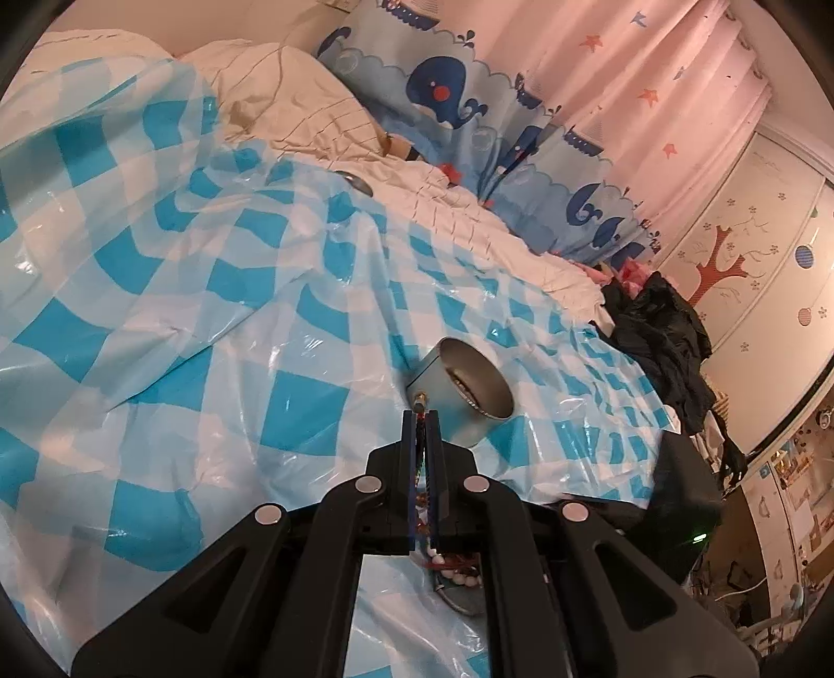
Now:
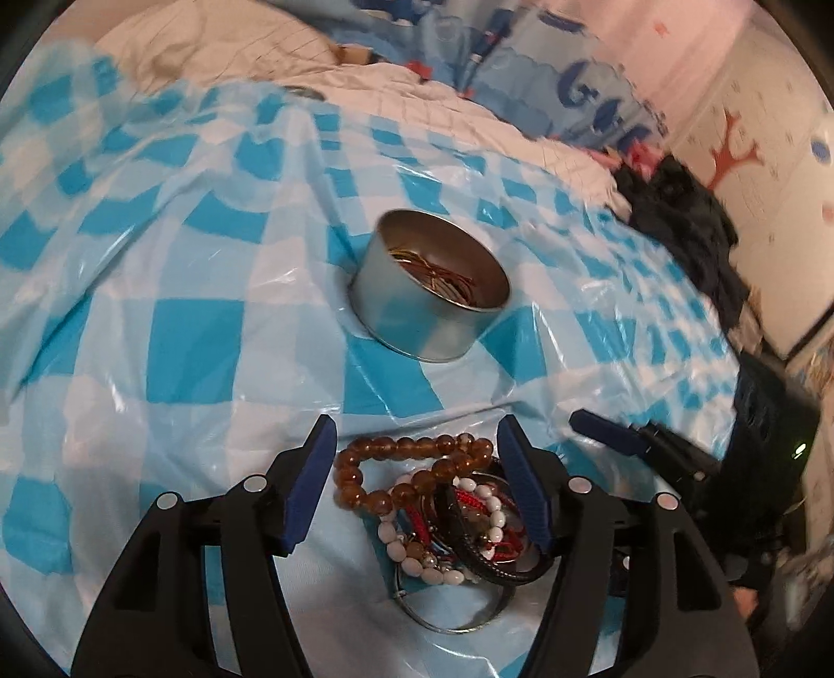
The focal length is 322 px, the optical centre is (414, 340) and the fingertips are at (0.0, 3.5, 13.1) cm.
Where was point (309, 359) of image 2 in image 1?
[388, 436]
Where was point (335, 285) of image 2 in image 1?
[399, 385]
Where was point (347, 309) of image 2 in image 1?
[408, 405]
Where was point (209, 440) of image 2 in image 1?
[317, 481]
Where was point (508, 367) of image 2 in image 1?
[505, 456]
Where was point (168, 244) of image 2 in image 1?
[287, 327]
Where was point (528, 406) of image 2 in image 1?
[516, 484]
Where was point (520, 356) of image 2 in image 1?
[513, 449]
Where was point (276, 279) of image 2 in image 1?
[370, 377]
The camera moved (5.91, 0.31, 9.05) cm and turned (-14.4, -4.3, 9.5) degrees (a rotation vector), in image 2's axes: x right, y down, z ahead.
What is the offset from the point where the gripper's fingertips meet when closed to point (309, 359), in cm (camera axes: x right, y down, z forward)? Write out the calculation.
In image 1: (388, 436)
Lens distortion: small
Without the rotation = (388, 436) rotated by (14.4, 4.3, -9.5) degrees = (422, 353)
Shift in x = 422 − 309 = 113 px
Pixels from centre = 422 − 414 = 8 px
Depth = (focal length × move right − pixels from centre × move ahead) / shift = (322 × 5.91 − 8 × 9.05) / 113 = (1903.02 − 72.4) / 113 = 1830.62 / 113 = 16.2 cm
Right of the camera ≈ -5.5 cm
Down from the camera ≈ 1.0 cm
From the fingertips = (right, down, depth) − fingertips = (-5.5, 1.0, 16.2) − (0.0, 3.5, 13.1) = (-5.5, -2.5, 3.1) cm
Is that point where the fingertips would close? no
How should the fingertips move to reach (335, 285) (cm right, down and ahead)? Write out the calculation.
In image 1: (399, 385)
Lens distortion: small
Without the rotation = (399, 385) rotated by (14.4, 4.3, -9.5) degrees = (424, 304)
Shift in x = 424 − 335 = 89 px
Pixels from centre = 424 − 414 = 10 px
Depth = (focal length × move right − pixels from centre × move ahead) / shift = (322 × 5.91 − 10 × 9.05) / 89 = (1903.02 − 90.5) / 89 = 1812.52 / 89 = 20.4 cm
Right of the camera ≈ -5.2 cm
Down from the camera ≈ -3.6 cm
From the fingertips = (right, down, depth) − fingertips = (-5.2, -3.6, 20.4) − (0.0, 3.5, 13.1) = (-5.2, -7.1, 7.3) cm
Is that point where the fingertips would close? no
